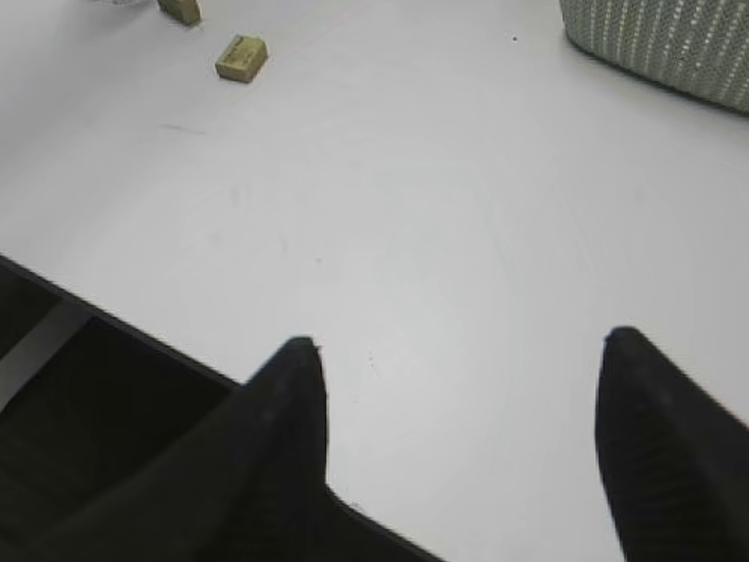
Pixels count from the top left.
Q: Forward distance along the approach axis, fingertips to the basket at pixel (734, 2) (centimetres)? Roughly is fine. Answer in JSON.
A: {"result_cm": 33}
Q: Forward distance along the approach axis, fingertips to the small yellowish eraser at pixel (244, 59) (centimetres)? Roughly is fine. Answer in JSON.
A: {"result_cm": 39}
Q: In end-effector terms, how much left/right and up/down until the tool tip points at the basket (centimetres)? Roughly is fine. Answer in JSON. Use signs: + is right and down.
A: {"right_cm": 16, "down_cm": -2}
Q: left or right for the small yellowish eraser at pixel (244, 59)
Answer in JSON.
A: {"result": "left"}
